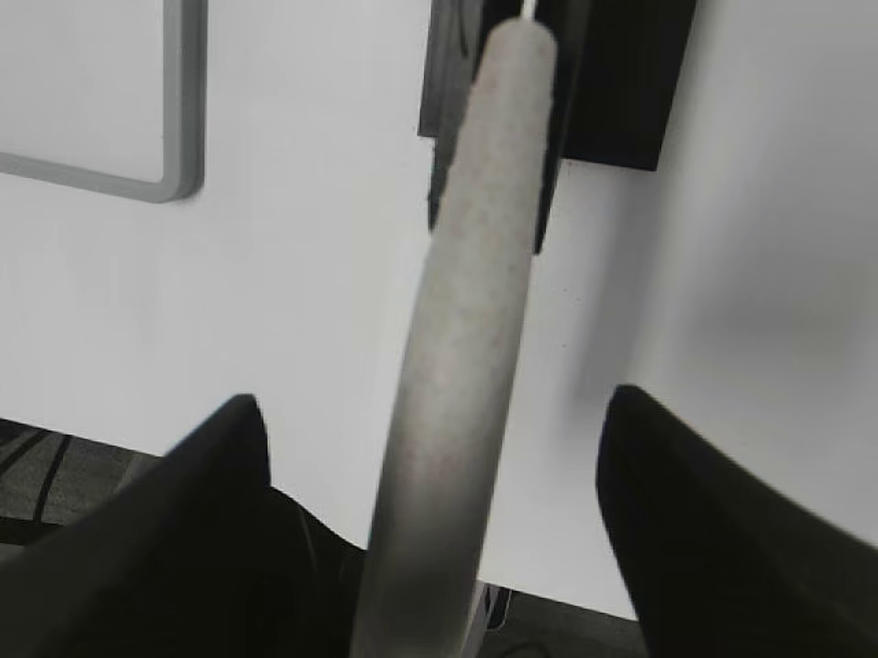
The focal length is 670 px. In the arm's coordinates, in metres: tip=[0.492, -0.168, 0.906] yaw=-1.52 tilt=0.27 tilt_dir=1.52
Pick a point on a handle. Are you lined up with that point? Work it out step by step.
Handle: pixel (473, 314)
Spot straight below the gripper: (435, 444)
Error right in the picture ≈ 0.010 m
Error up in the picture ≈ 0.033 m
Picture right, in the arm's axes = (cos(yaw), sin(yaw)) = (cos(-1.52), sin(-1.52)) = (0.051, -0.999)
Picture up, in the arm's axes = (-sin(yaw), cos(yaw)) = (0.999, 0.051)
Move = error right × picture right + error up × picture up = 0.010 × (0.051, -0.999) + 0.033 × (0.999, 0.051) = (0.033, -0.008) m
Goal = tip + move = (0.492, -0.168) + (0.033, -0.008) = (0.525, -0.176) m
Distance to move = √(0.033² + (-0.008)²) = 0.034 m
Lined up (within 0.02 m)? 0.034 ≥ 0.02, so no
